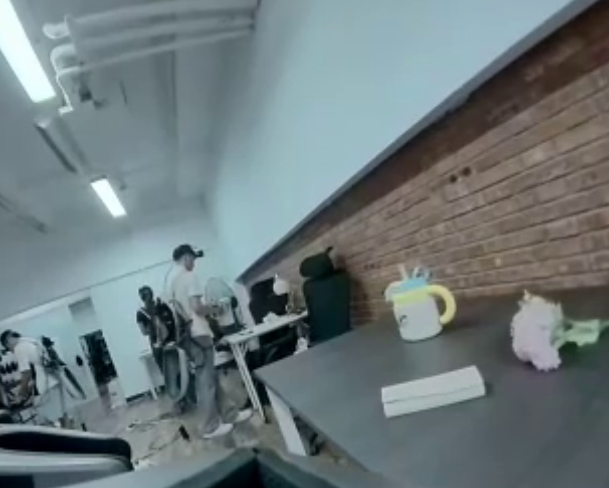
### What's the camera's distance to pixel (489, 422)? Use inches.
13.2 in

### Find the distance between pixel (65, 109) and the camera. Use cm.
177.6 cm

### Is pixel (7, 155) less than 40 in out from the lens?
no

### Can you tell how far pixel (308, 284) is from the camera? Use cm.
216.7 cm

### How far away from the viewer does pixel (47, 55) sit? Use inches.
54.2 in

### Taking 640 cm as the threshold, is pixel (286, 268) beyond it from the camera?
no

